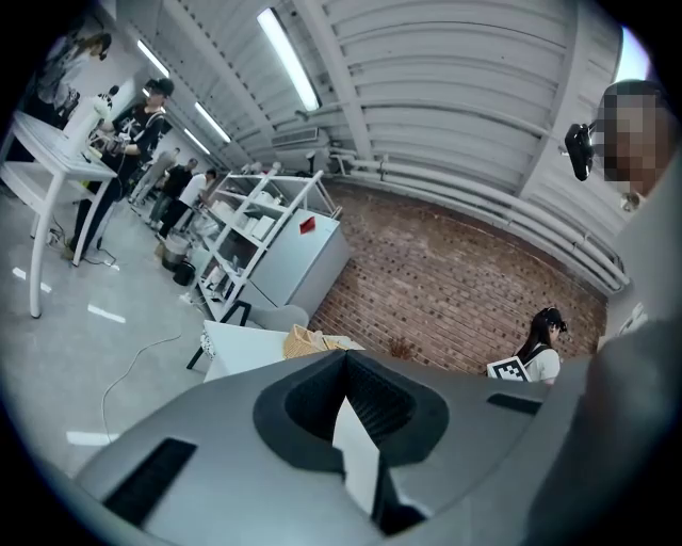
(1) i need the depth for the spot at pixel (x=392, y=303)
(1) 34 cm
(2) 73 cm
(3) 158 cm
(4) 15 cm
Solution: (3) 158 cm
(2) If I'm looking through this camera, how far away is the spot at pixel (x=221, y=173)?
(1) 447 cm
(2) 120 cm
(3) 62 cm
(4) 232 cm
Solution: (1) 447 cm
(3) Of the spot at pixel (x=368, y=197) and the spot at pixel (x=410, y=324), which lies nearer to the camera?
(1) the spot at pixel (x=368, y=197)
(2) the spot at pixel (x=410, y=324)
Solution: (2) the spot at pixel (x=410, y=324)
